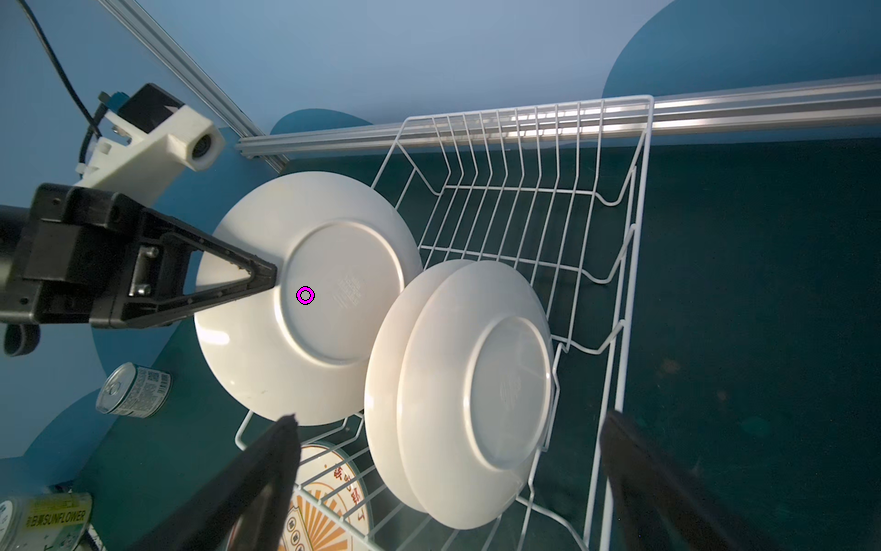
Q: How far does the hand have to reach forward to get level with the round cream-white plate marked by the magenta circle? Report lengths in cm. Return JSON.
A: {"result_cm": 13.1}
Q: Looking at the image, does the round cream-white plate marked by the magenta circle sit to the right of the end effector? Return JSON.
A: {"result": false}
